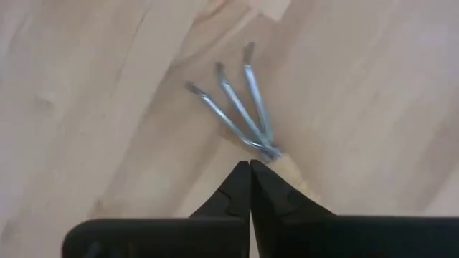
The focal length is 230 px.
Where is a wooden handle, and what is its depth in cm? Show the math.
Pixel: (284, 167)
Endpoints: (277, 160), (323, 205)
Size in pixels = √((323 − 277)² + (205 − 160)²) = 64 px
Physical size ≈ 4.1 cm
Depth = focal length × physical size ÷ size in pixels = 230 × 4.1 ÷ 64 = 14.7 cm
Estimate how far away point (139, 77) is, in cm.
14.7
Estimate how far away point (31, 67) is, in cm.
14.9
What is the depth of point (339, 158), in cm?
14.4
